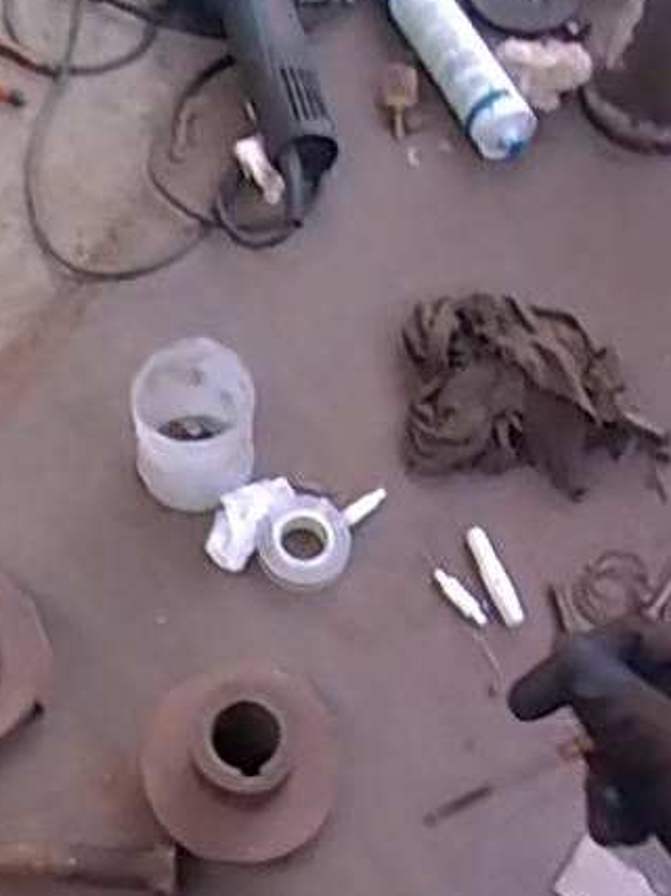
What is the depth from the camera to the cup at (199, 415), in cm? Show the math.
Opposite edges: (194, 336), (194, 514)
Actual size across the view ≈ 11.4 cm
Size in pixels = 514 − 336 = 178 px
Focal length ≈ 1210 px
Depth = focal length × actual size / size in pixels = 1210 × 11.4 / 178 = 77.5 cm
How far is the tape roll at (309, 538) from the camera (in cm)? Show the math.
Opposite edges: (304, 495), (304, 592)
Actual size across the view ≈ 6.3 cm
Size in pixels = 592 − 495 = 97 px
Depth = focal length × actual size / size in pixels = 1210 × 6.3 / 97 = 78.6 cm
